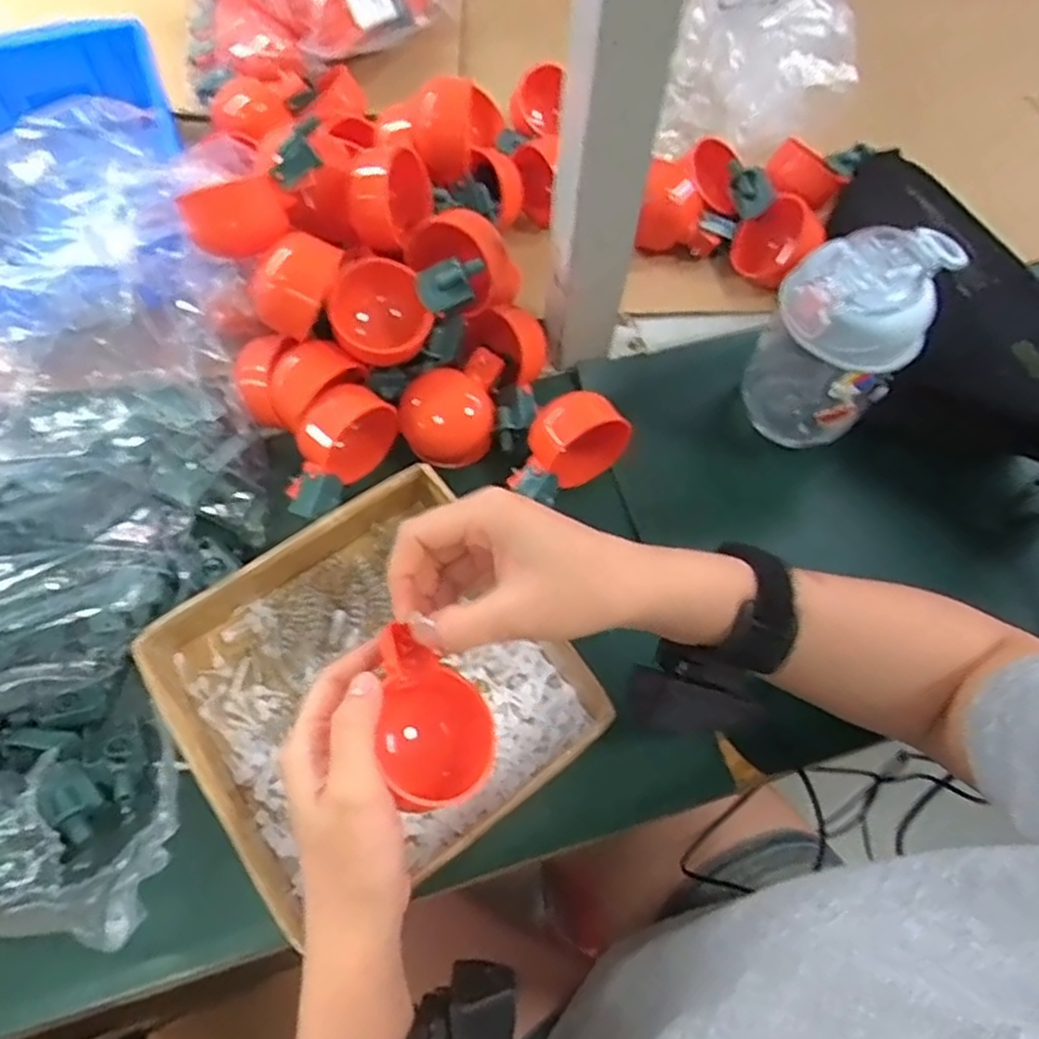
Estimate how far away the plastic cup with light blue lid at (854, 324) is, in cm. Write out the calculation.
Opposite edges: (900, 228), (781, 446)
Actual size: about 15.8 cm
Apparent size = sqrt((900 - 781)^2 + (446 - 228)^2) = 248 px
Focal length: about 730 px
Depth = focal length * actual size / apparent size = 730 * 15.8 / 248 = 46.5 cm
